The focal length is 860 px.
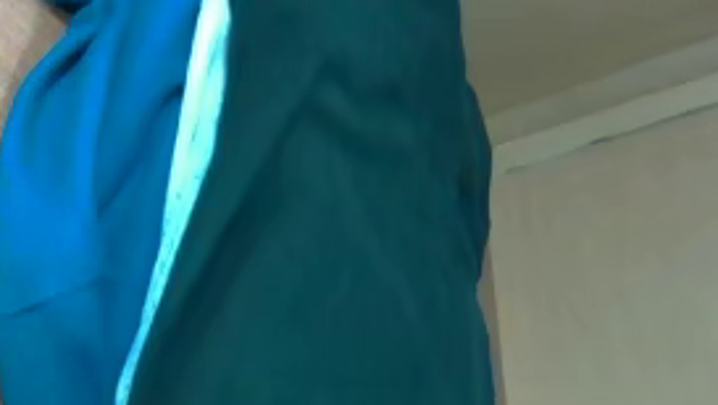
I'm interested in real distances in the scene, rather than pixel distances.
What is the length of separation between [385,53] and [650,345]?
354 mm

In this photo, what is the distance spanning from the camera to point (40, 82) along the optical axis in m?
0.300

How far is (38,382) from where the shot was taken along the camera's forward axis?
0.801ft

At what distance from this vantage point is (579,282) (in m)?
0.677

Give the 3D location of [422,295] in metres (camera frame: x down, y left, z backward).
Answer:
(0.040, -0.028, -0.364)

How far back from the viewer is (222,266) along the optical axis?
0.272 metres

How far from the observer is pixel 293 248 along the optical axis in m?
0.298

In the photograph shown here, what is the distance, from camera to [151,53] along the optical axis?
0.314 metres

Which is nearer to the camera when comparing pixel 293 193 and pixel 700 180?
pixel 293 193

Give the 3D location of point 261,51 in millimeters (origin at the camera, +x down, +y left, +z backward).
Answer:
(-55, 35, -329)

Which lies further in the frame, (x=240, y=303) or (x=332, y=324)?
(x=332, y=324)

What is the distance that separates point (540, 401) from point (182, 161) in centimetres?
44.0

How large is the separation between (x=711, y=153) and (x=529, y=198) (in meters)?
0.153

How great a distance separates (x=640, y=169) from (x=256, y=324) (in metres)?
0.506

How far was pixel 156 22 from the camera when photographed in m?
0.325

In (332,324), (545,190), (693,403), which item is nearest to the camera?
(332,324)

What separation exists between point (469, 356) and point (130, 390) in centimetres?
18.8

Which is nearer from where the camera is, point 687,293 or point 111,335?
point 111,335

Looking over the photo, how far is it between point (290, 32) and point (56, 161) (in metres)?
0.105

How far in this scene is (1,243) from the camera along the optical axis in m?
0.257

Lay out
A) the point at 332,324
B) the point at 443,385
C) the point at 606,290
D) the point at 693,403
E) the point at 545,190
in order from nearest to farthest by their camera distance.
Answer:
the point at 332,324 → the point at 443,385 → the point at 693,403 → the point at 606,290 → the point at 545,190

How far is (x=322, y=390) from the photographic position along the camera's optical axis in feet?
0.942

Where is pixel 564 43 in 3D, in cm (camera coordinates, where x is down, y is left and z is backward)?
(-12.9, -16.9, -70.6)
